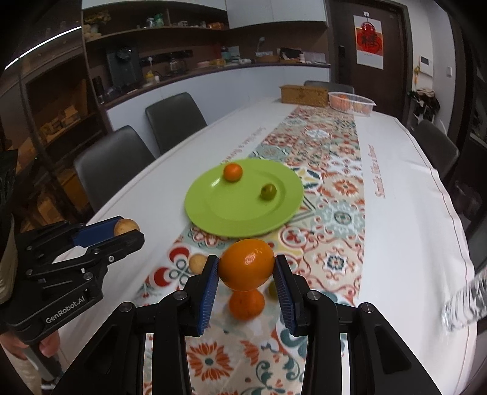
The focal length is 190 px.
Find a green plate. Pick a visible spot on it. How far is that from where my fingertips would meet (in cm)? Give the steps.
Where the fingertips would meet: at (247, 261), depth ≈ 12.9 cm
Green plate: at (222, 207), depth ≈ 34.1 cm
Forward = object depth - fingertip depth = 34.1 - 12.9 = 21.2 cm
Right of the fingertips ≈ -4.5 cm
Down from the fingertips ≈ -4.0 cm
Straight-line distance = √(forward² + right² + down²) = √(21.2² + (-4.5)² + (-4.0)²) = 22.0 cm
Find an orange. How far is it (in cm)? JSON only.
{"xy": [246, 265], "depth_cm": 10.7}
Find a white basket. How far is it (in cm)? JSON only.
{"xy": [349, 103], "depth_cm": 69.8}
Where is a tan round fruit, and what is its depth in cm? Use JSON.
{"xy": [124, 225], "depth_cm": 13.8}
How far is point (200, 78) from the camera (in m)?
1.161
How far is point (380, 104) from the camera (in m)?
1.577
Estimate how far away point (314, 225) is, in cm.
29.1
